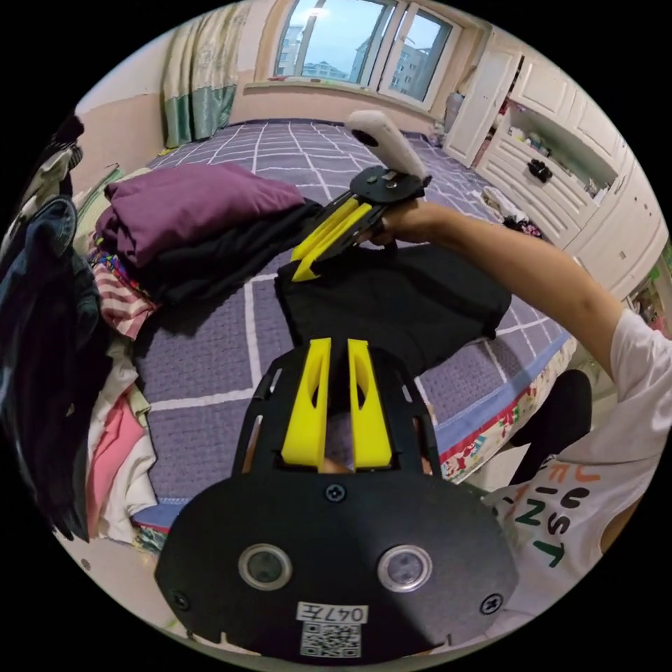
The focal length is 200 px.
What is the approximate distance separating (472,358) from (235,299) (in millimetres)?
344

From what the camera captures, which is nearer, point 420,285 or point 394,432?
point 394,432

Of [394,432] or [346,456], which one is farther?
[346,456]

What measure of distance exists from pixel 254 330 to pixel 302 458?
18.3 centimetres

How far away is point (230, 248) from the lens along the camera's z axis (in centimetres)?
19.0

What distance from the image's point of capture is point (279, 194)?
0.238 metres

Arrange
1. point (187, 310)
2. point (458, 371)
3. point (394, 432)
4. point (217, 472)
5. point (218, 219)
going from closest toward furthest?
1. point (394, 432)
2. point (217, 472)
3. point (218, 219)
4. point (187, 310)
5. point (458, 371)

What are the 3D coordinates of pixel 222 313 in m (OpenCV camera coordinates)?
(-0.141, -0.033, 0.215)

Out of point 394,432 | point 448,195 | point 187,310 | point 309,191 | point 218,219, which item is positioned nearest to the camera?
point 394,432

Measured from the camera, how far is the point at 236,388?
181mm

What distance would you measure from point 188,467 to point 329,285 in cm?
25.9

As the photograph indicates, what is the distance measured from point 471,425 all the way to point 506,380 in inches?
4.90

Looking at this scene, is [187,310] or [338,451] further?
[187,310]

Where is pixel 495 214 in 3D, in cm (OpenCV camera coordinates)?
(77.2, -61.4, 65.5)

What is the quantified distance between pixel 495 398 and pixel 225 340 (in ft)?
1.236

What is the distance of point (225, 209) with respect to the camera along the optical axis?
166 millimetres

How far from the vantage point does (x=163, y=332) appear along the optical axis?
0.187m

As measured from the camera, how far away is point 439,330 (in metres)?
0.247

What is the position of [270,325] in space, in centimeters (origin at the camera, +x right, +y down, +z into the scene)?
(-7.8, -1.7, 22.1)

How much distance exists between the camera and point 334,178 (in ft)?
1.433

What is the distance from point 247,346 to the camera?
204mm

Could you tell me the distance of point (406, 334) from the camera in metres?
0.231

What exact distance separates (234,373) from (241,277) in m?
0.123
